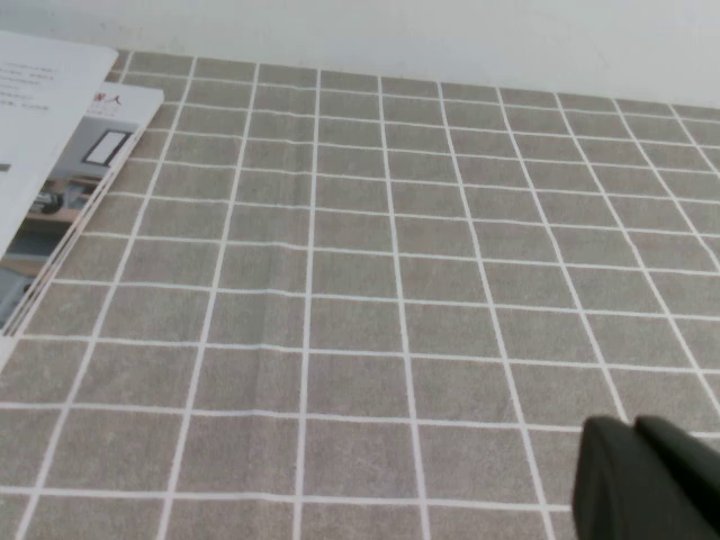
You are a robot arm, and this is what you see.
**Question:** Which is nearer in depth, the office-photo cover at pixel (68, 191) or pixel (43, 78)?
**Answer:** Depth-wise, of the office-photo cover at pixel (68, 191) and pixel (43, 78), the nearer is the office-photo cover at pixel (68, 191).

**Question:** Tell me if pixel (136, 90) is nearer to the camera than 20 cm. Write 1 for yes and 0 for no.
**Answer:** 0

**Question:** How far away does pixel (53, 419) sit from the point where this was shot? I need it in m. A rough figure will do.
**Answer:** In this image, the depth of pixel (53, 419) is roughly 0.28 m.

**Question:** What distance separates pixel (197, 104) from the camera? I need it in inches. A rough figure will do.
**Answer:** Along the camera's viewing axis, pixel (197, 104) is 19 in out.

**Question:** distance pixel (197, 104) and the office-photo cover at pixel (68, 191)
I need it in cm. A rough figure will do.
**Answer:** The vector from pixel (197, 104) to the office-photo cover at pixel (68, 191) has a length of 14 cm.

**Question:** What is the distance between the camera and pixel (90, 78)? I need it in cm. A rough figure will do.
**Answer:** From the viewpoint of this photo, pixel (90, 78) is 46 cm away.

